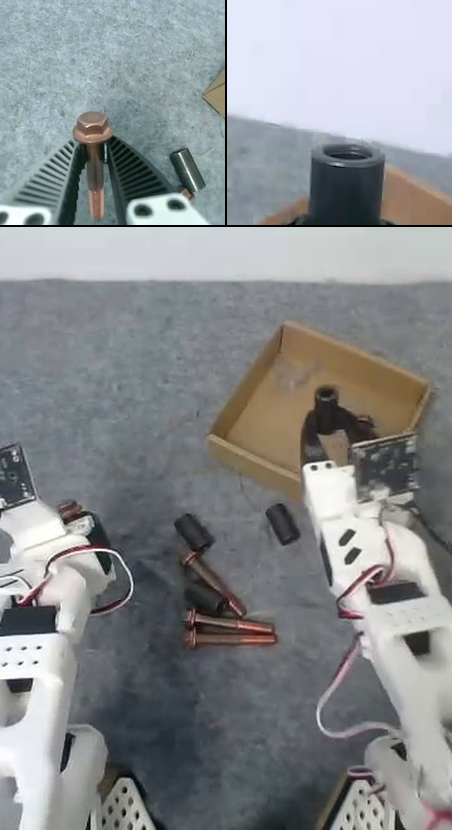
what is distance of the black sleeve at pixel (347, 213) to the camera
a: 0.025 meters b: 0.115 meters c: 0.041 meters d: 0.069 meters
b
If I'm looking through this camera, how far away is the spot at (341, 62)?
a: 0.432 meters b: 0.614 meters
a
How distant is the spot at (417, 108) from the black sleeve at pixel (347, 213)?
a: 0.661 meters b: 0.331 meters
b
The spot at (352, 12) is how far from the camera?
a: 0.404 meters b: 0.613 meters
a
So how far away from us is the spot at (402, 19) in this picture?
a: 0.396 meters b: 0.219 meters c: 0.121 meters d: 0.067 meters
a
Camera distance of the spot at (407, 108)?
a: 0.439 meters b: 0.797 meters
a
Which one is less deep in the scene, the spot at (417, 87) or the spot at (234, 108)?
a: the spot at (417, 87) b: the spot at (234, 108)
a
